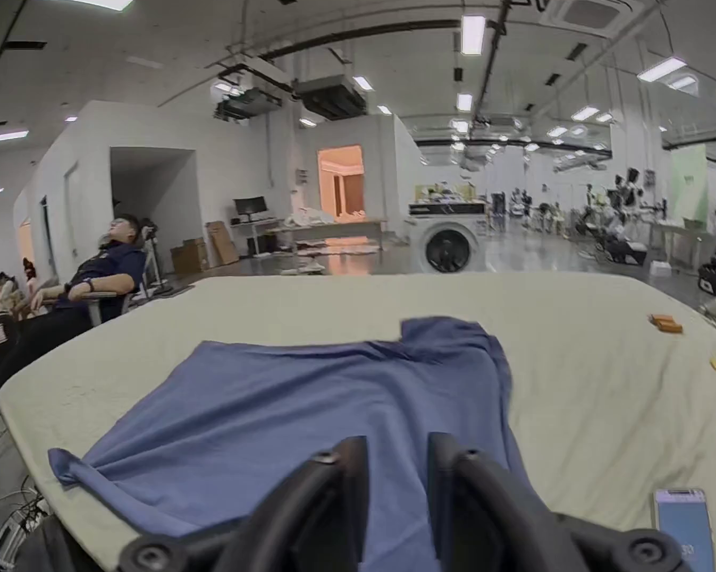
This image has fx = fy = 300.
I'm trying to figure out how much farther back the spot at pixel (250, 128) is than the spot at pixel (440, 303). Any idea, in feet?
18.7
What distance is the spot at pixel (235, 149) from the camera at, in feet?
20.1
Depth of the spot at pixel (600, 100) from the viewer, in feet?
17.4
Compute the norm of the vector from the spot at pixel (600, 100) to the spot at pixel (468, 374). Report lengths in feet.
31.0
Which one is farther, camera-wise: the spot at pixel (151, 292) or the spot at pixel (468, 374)?
spot at pixel (151, 292)
From the camera, how far is the spot at pixel (213, 169), in feet?
18.4
What is the Euclidean distance between the spot at pixel (151, 292) and the spot at pixel (440, 303), in feet?
15.8
